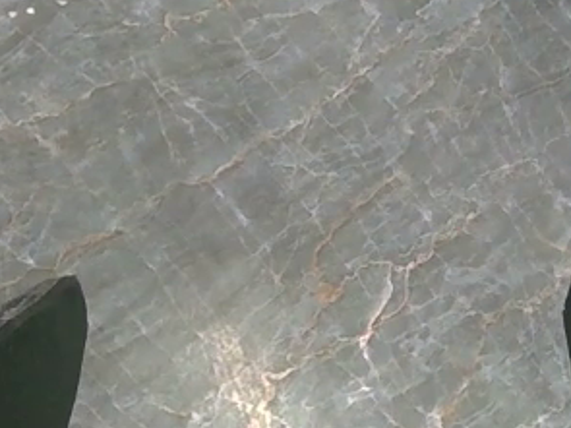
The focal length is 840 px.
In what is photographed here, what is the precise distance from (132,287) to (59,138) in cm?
6.8

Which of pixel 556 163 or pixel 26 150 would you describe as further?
pixel 556 163

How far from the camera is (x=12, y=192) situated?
1.107ft

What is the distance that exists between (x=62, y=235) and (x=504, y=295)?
210 millimetres

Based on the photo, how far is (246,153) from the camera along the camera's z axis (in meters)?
0.37

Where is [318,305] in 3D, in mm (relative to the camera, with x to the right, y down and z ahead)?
(15, 40, 374)

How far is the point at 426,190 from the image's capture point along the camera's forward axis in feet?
1.32

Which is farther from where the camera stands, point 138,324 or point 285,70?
point 285,70

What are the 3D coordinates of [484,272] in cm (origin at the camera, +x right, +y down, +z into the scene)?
(9.8, 2.8, 40.6)

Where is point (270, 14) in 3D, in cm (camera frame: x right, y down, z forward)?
(-0.7, -9.3, 39.0)

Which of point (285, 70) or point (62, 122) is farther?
point (285, 70)

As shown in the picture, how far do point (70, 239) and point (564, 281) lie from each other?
243 mm

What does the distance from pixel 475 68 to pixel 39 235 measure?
0.752 ft

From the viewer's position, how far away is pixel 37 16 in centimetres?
35.3

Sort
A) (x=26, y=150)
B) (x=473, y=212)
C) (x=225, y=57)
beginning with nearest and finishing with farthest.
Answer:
(x=26, y=150), (x=225, y=57), (x=473, y=212)

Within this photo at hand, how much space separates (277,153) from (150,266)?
7.7cm

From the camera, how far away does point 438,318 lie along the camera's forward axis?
0.39 m

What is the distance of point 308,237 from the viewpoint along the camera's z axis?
37.8 centimetres

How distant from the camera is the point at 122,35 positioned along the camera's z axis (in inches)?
14.33

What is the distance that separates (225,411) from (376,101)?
16.0 cm

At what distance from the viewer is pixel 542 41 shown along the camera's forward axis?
0.45m

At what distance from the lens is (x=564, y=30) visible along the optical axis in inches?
17.78

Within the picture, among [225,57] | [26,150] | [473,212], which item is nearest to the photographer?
[26,150]
